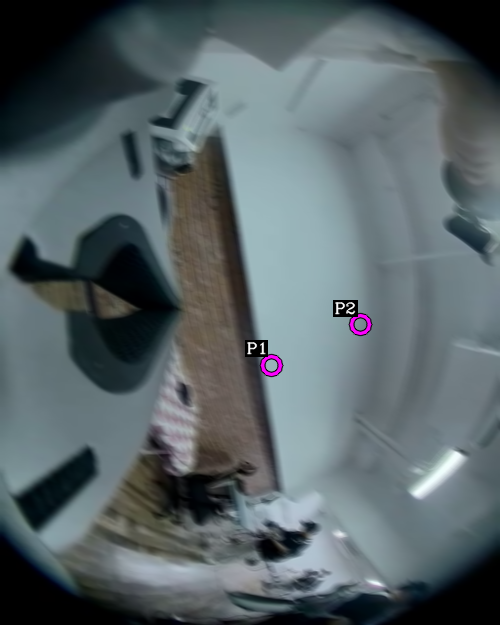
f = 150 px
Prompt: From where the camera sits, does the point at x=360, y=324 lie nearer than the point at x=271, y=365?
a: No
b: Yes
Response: a

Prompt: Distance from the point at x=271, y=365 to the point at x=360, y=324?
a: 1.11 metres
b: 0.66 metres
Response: a

